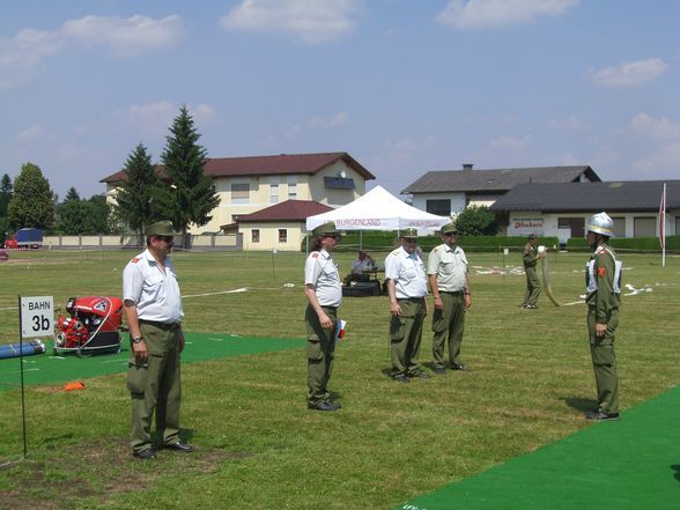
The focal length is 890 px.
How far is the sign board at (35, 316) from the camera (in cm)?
744.5
